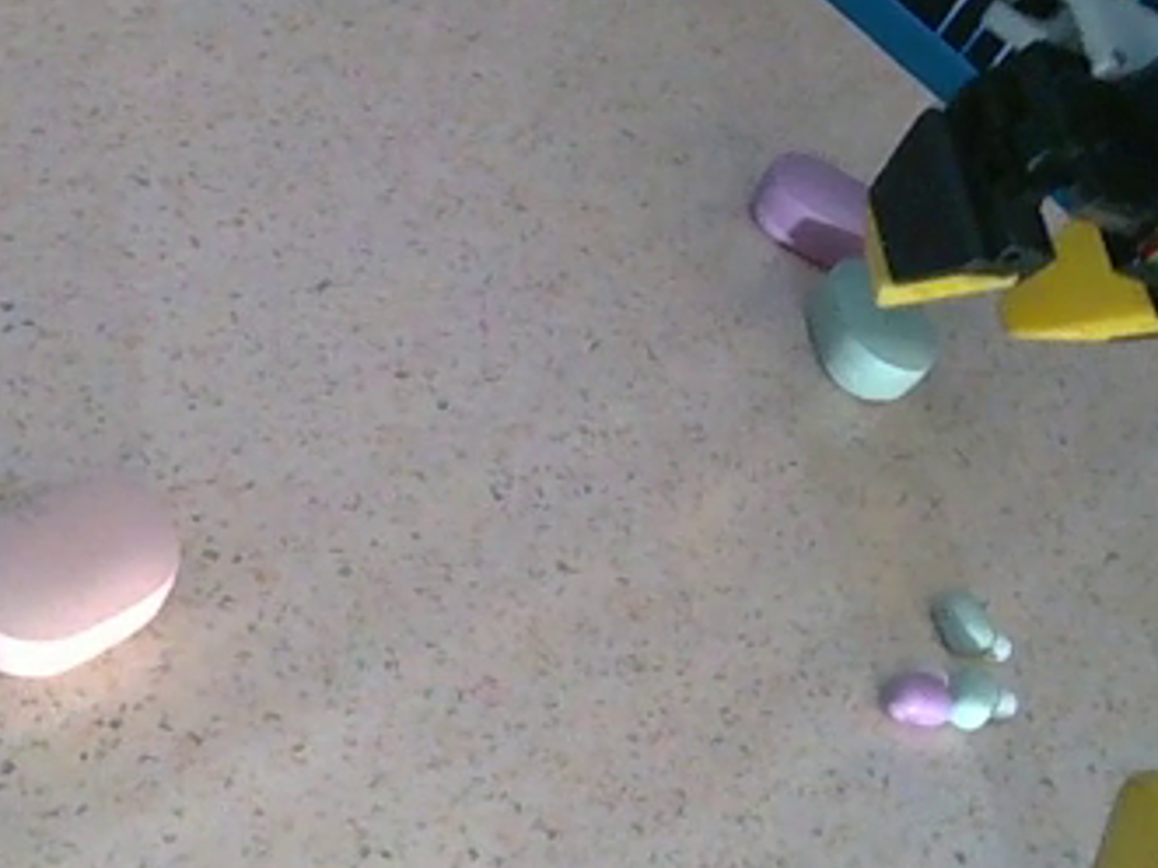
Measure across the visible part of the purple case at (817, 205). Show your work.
Actual size ≈ 3.9 cm
Opposite edges: (795, 249), (836, 168)
Apparent size = sqrt((836 - 795)^2 + (249 - 168)^2) = 91 px
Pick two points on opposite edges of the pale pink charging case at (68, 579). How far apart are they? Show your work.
Actual size ≈ 4.2 cm
Opposite edges: (32, 506), (103, 650)
Apparent size = sqrt((103 - 32)^2 + (650 - 506)^2) = 161 px
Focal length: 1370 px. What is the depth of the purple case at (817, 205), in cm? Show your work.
Depth = focal length * actual size / apparent size = 1370 * 3.9 / 91 = 58.7 cm
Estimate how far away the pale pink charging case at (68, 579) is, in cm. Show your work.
Depth = focal length * actual size / apparent size = 1370 * 4.2 / 161 = 35.7 cm
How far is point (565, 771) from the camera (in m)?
0.381
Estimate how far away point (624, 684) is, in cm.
40.6
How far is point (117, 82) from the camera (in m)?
0.514
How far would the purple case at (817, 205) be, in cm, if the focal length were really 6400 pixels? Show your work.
Depth = focal length * actual size / apparent size = 6400 * 3.9 / 91 = 274.3 cm
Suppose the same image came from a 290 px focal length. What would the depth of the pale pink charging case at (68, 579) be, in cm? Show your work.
Depth = focal length * actual size / apparent size = 290 * 4.2 / 161 = 7.6 cm
